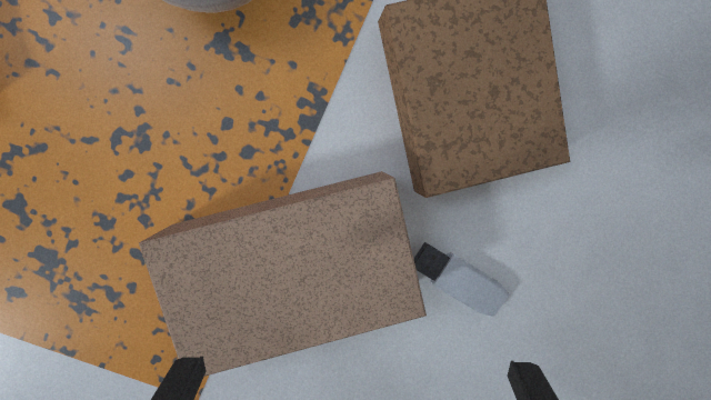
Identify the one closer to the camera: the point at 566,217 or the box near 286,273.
box near 286,273

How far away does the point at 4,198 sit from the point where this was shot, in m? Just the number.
0.157

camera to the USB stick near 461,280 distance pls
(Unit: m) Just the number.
0.170

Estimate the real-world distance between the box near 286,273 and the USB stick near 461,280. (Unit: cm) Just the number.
7.7

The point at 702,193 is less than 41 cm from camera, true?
yes

